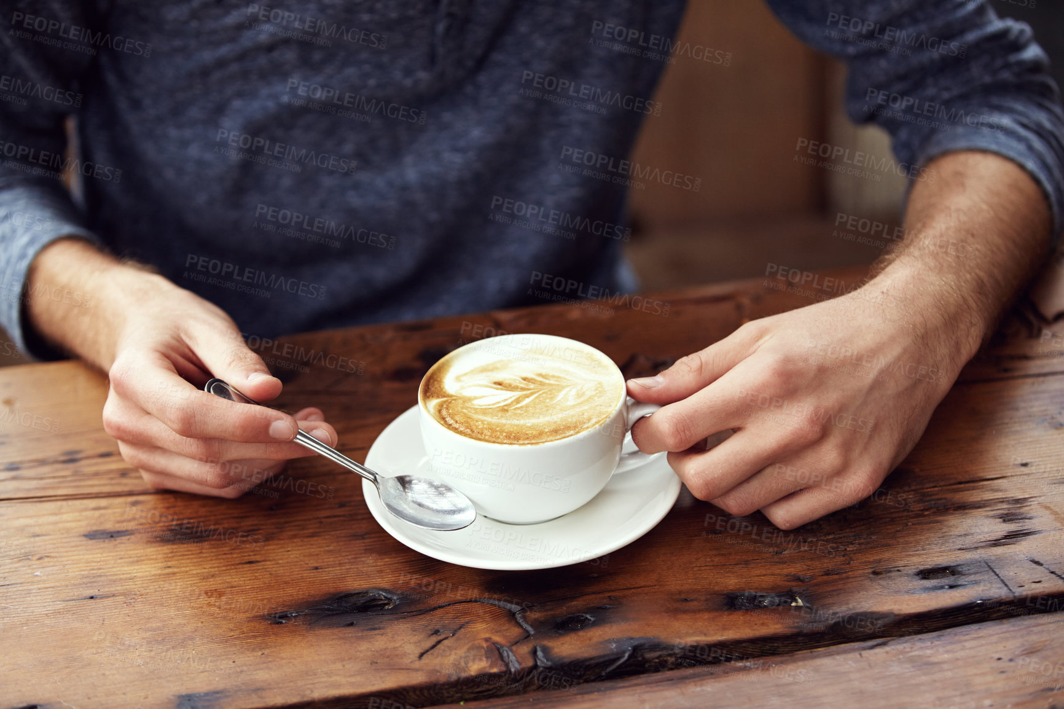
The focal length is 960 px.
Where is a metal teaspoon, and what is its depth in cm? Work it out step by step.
Position in the image: (391, 489)
Opposite edges: (206, 386), (469, 524)
Span in pixels = √((469 − 206)² + (524 − 386)²) = 297 px
Physical span ≈ 14.4 cm
Distance from the camera = focal length × physical span / span in pixels = 960 × 14.4 / 297 = 46.5 cm
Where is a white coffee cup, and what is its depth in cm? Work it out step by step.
Position in the image: (542, 462)
Opposite edges: (429, 462), (658, 407)
Span in pixels = √((658 − 429)² + (462 − 407)²) = 236 px
Physical span ≈ 11.1 cm
Distance from the camera = focal length × physical span / span in pixels = 960 × 11.1 / 236 = 45.2 cm
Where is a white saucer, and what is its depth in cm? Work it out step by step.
Position in the image: (524, 542)
Opposite edges: (362, 493), (660, 521)
Span in pixels = √((660 − 362)² + (521 − 493)²) = 299 px
Physical span ≈ 14.2 cm
Distance from the camera = focal length × physical span / span in pixels = 960 × 14.2 / 299 = 45.6 cm
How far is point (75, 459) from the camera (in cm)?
54.1
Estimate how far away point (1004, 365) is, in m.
0.565
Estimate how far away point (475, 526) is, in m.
0.462
